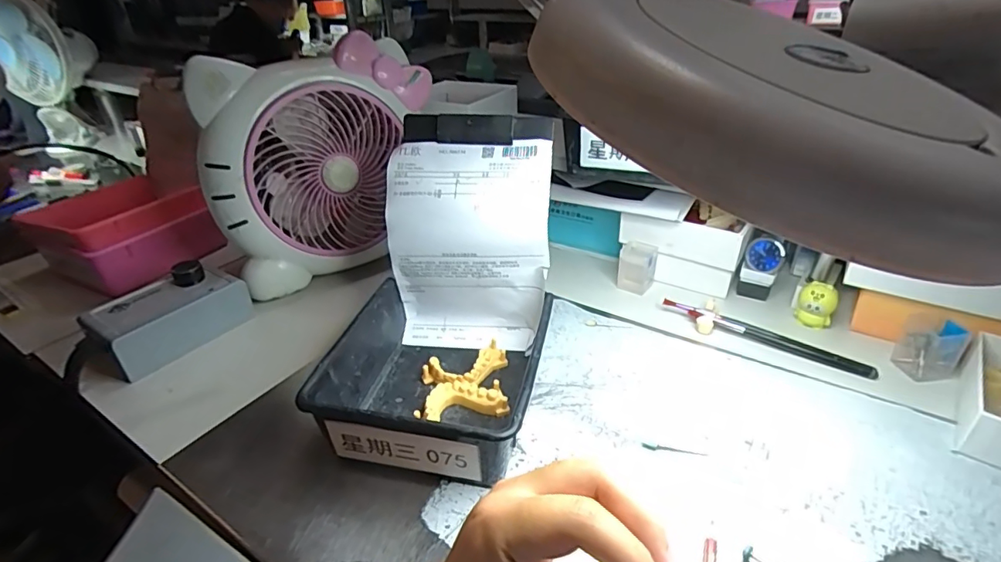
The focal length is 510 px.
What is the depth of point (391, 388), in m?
0.391
